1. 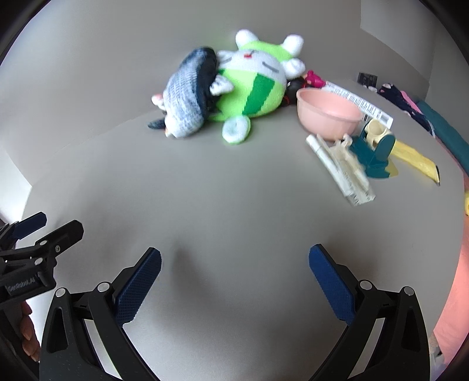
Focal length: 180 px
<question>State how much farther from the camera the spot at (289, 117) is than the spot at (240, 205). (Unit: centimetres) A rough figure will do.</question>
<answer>about 8 centimeters</answer>
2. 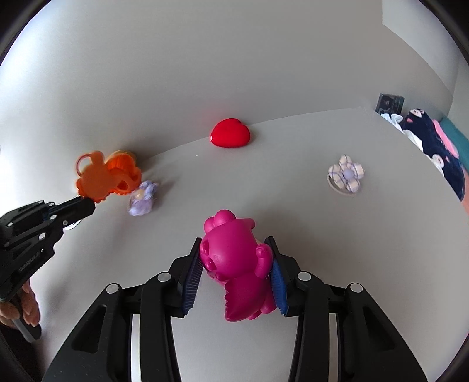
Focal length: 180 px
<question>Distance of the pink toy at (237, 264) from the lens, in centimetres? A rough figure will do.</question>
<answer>about 9 centimeters</answer>
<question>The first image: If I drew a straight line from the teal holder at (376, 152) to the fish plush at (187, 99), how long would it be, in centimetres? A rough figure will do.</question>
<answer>about 21 centimeters</answer>
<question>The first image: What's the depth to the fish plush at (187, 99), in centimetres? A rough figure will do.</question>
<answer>about 15 centimeters</answer>
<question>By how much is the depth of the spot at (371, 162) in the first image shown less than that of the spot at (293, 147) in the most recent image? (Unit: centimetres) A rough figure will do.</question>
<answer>5 centimeters</answer>
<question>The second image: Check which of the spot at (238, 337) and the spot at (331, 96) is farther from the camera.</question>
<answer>the spot at (331, 96)</answer>
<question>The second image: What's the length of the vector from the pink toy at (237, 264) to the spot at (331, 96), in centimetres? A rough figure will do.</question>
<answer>about 31 centimeters</answer>
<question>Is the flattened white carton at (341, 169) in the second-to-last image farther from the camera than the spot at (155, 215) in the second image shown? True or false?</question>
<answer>false</answer>
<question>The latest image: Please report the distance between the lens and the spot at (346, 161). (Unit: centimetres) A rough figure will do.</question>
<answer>about 16 centimeters</answer>
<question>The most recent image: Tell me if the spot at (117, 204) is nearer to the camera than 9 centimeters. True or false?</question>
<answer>false</answer>
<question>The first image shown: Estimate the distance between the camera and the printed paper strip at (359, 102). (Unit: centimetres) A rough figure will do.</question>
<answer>about 21 centimeters</answer>
